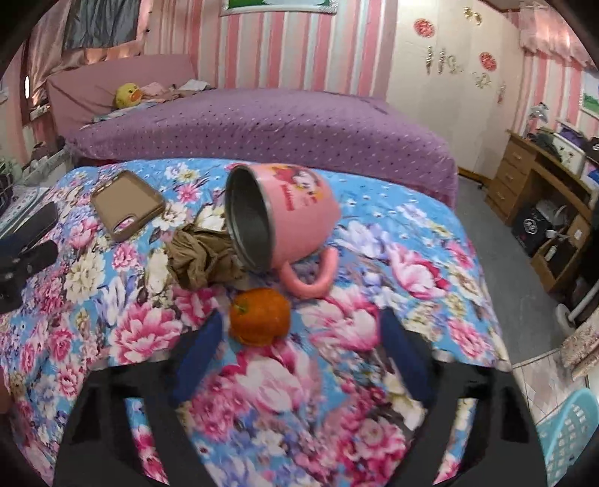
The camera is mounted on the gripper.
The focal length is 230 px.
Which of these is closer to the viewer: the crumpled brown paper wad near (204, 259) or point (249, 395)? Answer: point (249, 395)
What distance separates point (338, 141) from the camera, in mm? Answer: about 732 mm
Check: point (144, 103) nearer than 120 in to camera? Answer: yes
